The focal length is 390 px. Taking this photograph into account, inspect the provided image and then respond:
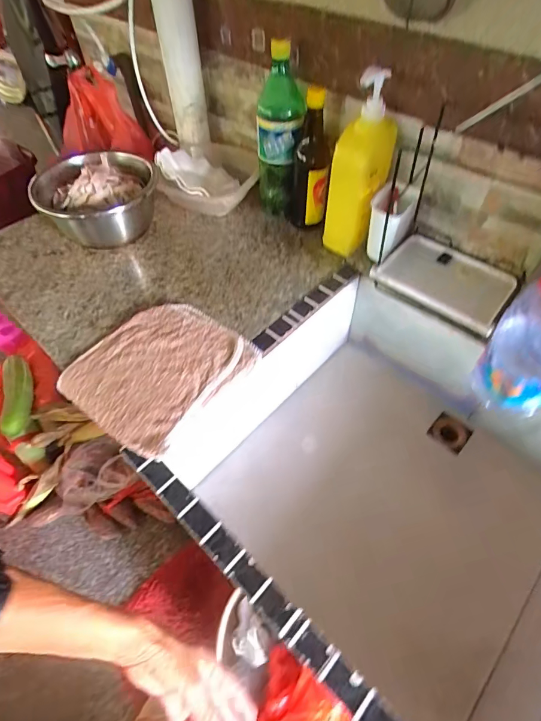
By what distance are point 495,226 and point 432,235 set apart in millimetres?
95

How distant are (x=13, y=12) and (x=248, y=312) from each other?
1423mm

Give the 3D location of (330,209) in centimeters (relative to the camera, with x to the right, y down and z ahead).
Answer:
(11.0, -27.6, 70.7)

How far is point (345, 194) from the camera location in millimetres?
685

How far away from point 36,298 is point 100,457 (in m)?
0.587

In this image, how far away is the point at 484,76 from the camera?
0.477 meters

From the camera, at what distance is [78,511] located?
3.574 feet

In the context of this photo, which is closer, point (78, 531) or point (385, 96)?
point (385, 96)

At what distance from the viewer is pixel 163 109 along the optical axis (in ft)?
3.295

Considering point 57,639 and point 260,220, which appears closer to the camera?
point 57,639

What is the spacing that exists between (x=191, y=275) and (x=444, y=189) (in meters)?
0.446

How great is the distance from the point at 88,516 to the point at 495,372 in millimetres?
1127

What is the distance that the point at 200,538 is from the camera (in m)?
0.455

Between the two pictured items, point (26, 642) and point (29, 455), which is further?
point (29, 455)

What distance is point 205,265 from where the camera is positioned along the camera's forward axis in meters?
0.726

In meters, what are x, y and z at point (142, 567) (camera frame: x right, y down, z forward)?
(-0.350, 0.566, 1.055)

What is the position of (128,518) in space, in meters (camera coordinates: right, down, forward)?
(-0.399, 0.447, 1.091)

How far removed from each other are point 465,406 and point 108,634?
2.102 feet

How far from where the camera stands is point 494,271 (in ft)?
2.030

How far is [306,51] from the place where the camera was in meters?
0.603

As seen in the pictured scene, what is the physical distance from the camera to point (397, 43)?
509mm

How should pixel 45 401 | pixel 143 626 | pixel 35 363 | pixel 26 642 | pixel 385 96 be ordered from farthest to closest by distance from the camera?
1. pixel 35 363
2. pixel 45 401
3. pixel 385 96
4. pixel 143 626
5. pixel 26 642

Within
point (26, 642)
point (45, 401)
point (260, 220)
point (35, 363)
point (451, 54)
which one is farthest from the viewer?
point (35, 363)
